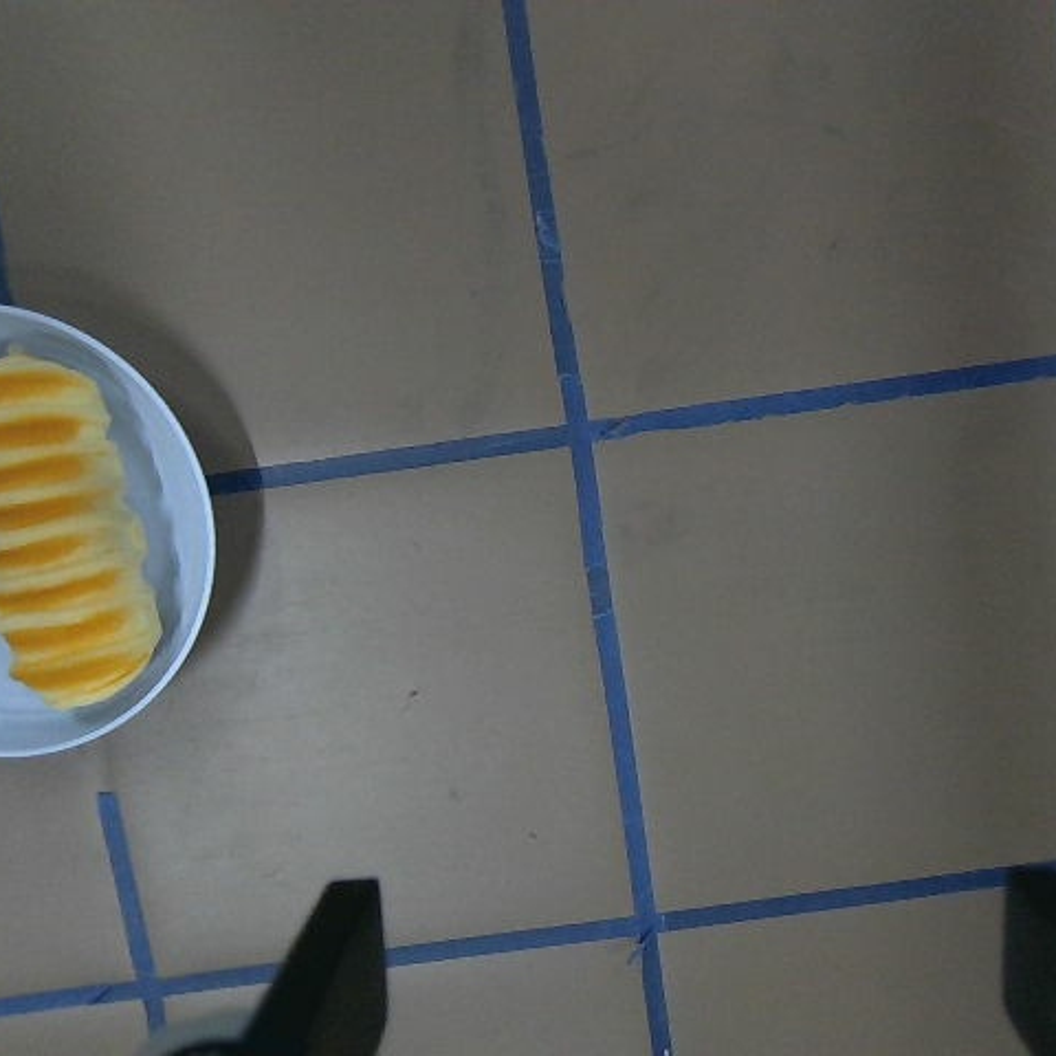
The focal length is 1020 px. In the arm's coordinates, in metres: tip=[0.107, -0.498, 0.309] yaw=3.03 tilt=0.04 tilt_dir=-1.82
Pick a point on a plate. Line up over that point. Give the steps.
Plate: pixel (174, 498)
Where the gripper would land: (636, 604)
Error right in the picture ≈ -0.208 m
Error up in the picture ≈ 0.054 m
Picture right, in the arm's axes = (cos(yaw), sin(yaw)) = (cos(3.03), sin(3.03)) = (-0.994, 0.111)
Picture up, in the arm's axes = (-sin(yaw), cos(yaw)) = (-0.111, -0.994)
Move = error right * picture right + error up * picture up = -0.208 * (-0.994, 0.111) + 0.054 * (-0.111, -0.994) = (0.201, -0.077) m
New position = tip + move = (0.107, -0.498) + (0.201, -0.077) = (0.308, -0.575) m
Length of the move = sqrt(0.201^2 + (-0.077)^2) = 0.215 m
Lined up before moving (within 0.02 m)? 0.215 >= 0.02, so no
